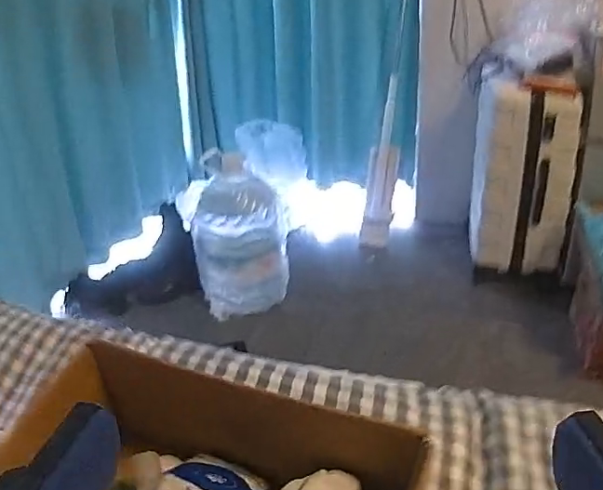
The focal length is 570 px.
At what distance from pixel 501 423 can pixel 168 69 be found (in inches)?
75.87

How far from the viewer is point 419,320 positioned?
5.429 feet

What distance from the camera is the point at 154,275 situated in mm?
1794

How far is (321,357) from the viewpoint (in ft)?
5.072

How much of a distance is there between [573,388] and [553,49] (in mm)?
934

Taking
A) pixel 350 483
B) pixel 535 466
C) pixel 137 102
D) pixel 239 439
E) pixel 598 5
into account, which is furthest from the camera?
pixel 137 102

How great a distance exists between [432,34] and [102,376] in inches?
70.25

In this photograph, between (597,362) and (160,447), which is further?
(597,362)

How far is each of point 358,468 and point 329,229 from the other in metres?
1.802

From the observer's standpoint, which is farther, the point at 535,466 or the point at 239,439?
the point at 535,466

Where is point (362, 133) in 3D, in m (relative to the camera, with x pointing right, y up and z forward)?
(0.226, 0.419, 2.123)

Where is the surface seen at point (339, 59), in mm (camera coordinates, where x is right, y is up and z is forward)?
(132, 675, 2019)

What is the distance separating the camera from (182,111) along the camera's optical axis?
2.195 meters

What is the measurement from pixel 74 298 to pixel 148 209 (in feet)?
1.572

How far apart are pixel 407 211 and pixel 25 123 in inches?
54.37

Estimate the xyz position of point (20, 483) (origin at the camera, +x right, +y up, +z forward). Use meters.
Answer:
(-0.051, -0.042, 0.087)

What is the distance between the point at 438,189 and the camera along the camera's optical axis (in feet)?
6.832

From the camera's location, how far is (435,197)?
2098 mm

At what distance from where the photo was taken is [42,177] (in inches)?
59.12

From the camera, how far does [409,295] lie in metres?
1.757

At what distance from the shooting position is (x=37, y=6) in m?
1.355

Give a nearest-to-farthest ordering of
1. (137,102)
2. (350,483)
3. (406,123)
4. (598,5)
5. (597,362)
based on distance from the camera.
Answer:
(350,483)
(597,362)
(598,5)
(137,102)
(406,123)

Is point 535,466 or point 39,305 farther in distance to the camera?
point 39,305
